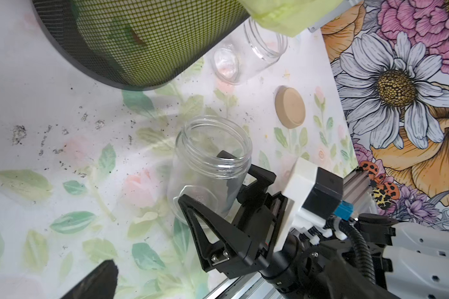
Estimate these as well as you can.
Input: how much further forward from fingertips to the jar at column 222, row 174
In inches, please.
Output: 5.1 in.
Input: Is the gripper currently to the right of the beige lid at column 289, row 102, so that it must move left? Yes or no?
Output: No.
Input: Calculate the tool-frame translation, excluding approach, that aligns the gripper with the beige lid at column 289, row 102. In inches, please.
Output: 5.3 in to the right and 1.4 in down.
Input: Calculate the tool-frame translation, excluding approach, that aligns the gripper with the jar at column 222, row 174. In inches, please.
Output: 0.1 in to the left and 1.4 in down.
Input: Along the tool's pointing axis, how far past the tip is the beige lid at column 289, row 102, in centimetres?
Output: 39.3 cm.
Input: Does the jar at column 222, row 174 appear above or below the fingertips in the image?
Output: Above.
